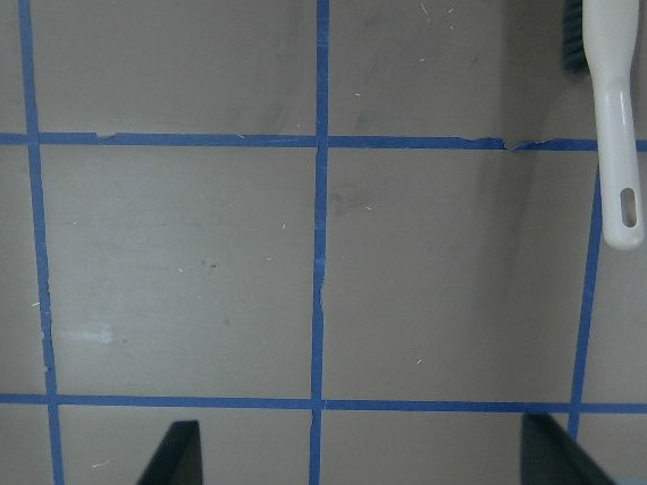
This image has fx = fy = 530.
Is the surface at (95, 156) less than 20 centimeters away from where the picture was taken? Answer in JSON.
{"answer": false}

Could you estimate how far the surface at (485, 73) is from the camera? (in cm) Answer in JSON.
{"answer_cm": 43.3}

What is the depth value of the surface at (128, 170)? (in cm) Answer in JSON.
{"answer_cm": 44.7}

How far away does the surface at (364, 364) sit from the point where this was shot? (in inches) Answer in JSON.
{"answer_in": 19.0}

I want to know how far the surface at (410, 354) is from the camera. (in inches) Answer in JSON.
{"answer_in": 18.9}

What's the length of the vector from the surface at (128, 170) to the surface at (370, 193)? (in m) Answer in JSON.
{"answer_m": 0.207}

